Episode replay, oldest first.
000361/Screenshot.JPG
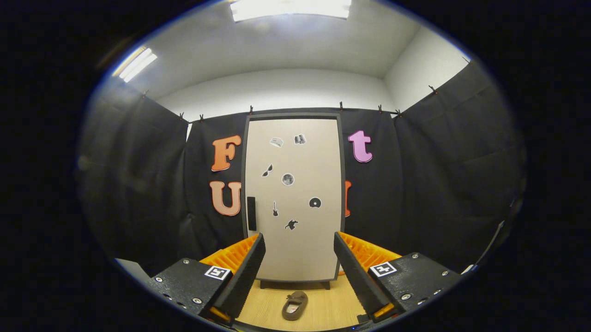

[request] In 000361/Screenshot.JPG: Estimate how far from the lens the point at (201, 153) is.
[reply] 115.3 cm.
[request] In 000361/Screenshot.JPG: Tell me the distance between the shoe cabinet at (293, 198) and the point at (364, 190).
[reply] 75.7 cm.
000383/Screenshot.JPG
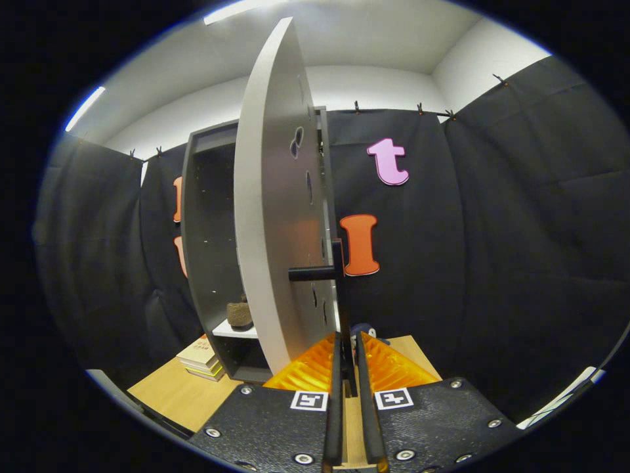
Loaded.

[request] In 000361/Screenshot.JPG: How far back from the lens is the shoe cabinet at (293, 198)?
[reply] 50.9 cm.
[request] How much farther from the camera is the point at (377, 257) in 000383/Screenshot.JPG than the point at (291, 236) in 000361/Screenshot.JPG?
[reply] 38.2 cm.
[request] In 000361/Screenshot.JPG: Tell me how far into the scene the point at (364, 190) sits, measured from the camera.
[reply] 106.8 cm.
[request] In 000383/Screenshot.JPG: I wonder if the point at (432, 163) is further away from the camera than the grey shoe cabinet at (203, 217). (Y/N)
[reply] Y.
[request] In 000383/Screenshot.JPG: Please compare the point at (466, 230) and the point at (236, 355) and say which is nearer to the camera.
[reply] The point at (236, 355).
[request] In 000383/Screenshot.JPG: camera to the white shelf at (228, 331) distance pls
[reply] 47.5 cm.
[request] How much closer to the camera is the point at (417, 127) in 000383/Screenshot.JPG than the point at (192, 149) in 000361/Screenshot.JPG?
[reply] 31.1 cm.
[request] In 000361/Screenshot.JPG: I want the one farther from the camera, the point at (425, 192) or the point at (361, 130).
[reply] The point at (361, 130).
